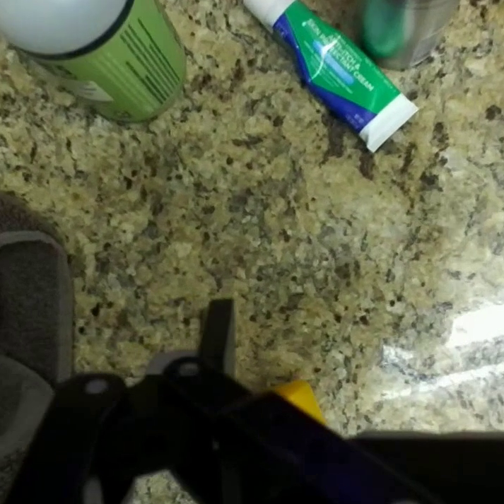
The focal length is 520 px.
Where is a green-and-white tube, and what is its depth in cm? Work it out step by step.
Position in the image: (342, 67)
Edges: (303, 81), (347, 38)
Apparent span = sqrt((347 - 303)^2 + (81 - 38)^2) = 62 px
Real span ≈ 3.4 cm
Distance = focal length * real span / apparent span = 520 * 3.4 / 62 = 28.5 cm
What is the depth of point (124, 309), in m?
0.31
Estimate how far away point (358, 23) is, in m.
0.29
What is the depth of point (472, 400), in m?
0.29
